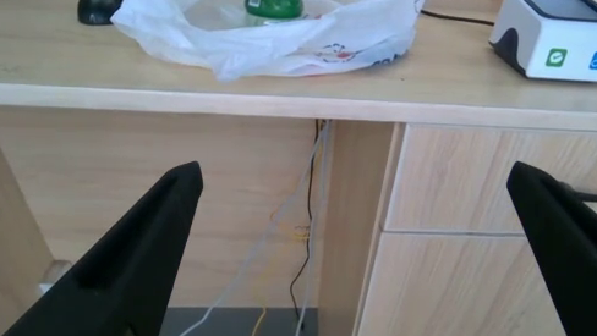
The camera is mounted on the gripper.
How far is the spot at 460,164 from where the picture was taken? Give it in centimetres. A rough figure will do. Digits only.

38

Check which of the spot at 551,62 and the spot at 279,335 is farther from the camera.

spot at 279,335

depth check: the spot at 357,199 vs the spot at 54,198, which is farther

spot at 54,198

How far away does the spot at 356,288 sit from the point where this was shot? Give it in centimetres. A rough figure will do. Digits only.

50

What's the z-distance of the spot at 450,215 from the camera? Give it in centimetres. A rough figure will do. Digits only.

40

